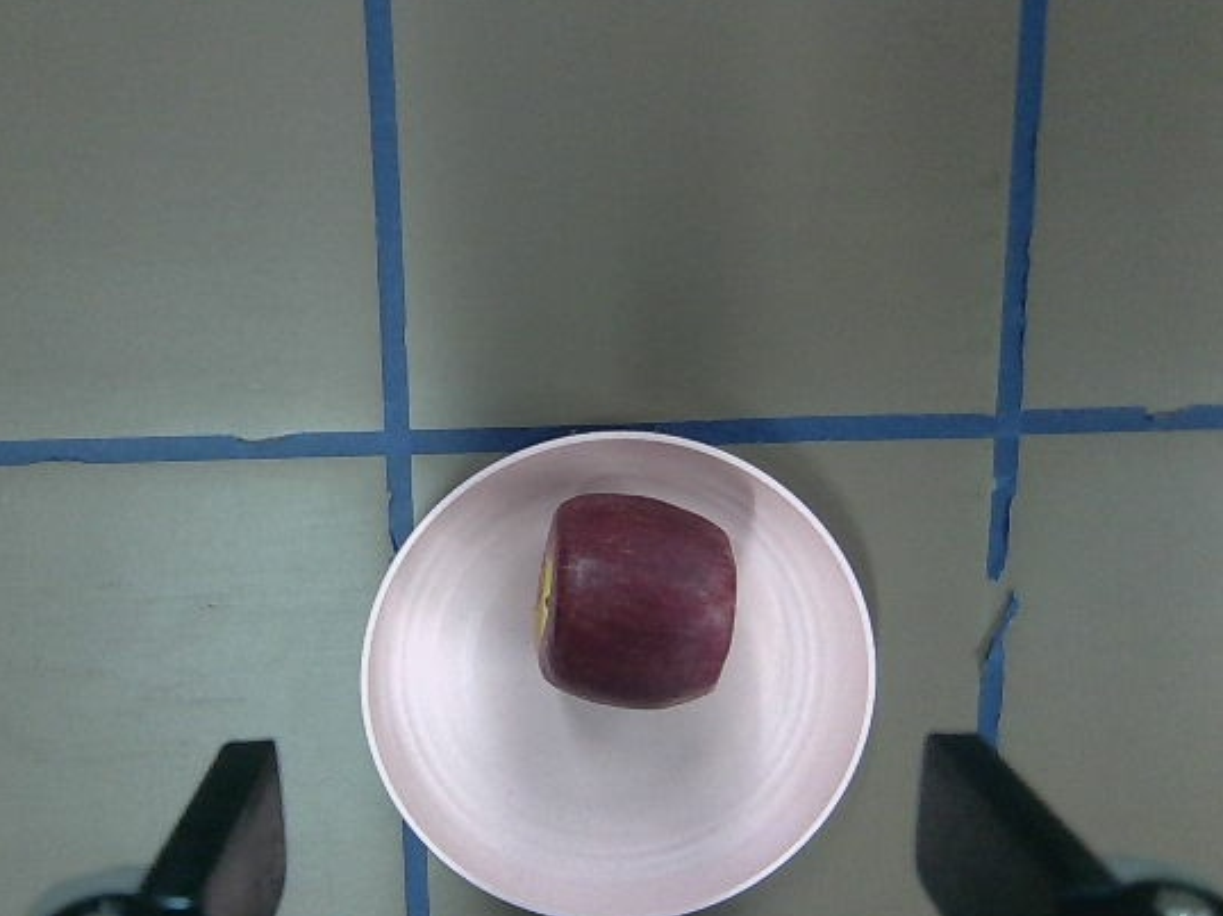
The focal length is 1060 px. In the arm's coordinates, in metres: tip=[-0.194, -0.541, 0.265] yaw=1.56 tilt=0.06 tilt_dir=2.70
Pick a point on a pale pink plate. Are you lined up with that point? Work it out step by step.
Pale pink plate: pixel (580, 810)
Going straight down, the gripper lands at: (554, 525)
Gap right in the picture ≈ 0.011 m
Gap up in the picture ≈ -0.128 m
Picture right, in the arm's axes = (cos(yaw), sin(yaw)) = (cos(1.56), sin(1.56)) = (0.011, 1.000)
Picture up, in the arm's axes = (-sin(yaw), cos(yaw)) = (-1.000, 0.011)
Move = gap right × picture right + gap up × picture up = 0.011 × (0.011, 1.000) + (-0.128) × (-1.000, 0.011) = (0.128, 0.010) m
Target = tip + move = (-0.194, -0.541) + (0.128, 0.010) = (-0.066, -0.531) m
Distance to move = √(0.128² + 0.010²) = 0.128 m
Lined up (within 0.02 m)? 0.128 ≥ 0.02, so no
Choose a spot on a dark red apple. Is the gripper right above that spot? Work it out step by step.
Dark red apple: pixel (635, 587)
Going straight down, the gripper lands at: (554, 525)
Gap right in the picture ≈ 0.026 m
Gap up in the picture ≈ -0.017 m
Picture right, in the arm's axes = (cos(yaw), sin(yaw)) = (cos(1.56), sin(1.56)) = (0.011, 1.000)
Picture up, in the arm's axes = (-sin(yaw), cos(yaw)) = (-1.000, 0.011)
Move = gap right × picture right + gap up × picture up = 0.026 × (0.011, 1.000) + (-0.017) × (-1.000, 0.011) = (0.017, 0.026) m
Target = tip + move = (-0.194, -0.541) + (0.017, 0.026) = (-0.177, -0.515) m
Distance to move = √(0.017² + 0.026²) = 0.031 m
Lined up (within 0.02 m)? 0.031 ≥ 0.02, so no
